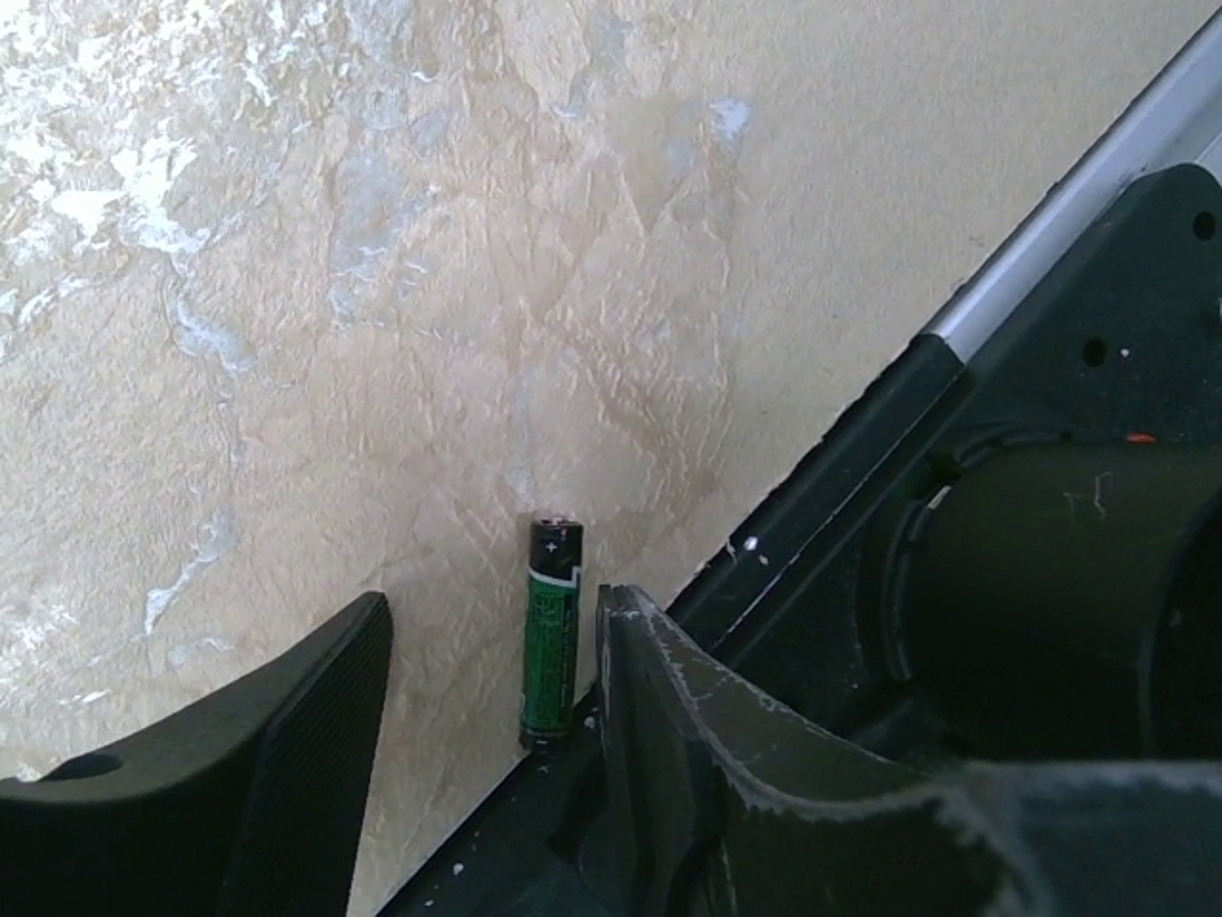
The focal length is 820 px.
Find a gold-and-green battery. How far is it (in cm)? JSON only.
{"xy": [554, 533], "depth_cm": 15.0}
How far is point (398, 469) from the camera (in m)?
0.151
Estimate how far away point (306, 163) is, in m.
0.145
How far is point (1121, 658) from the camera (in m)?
0.105
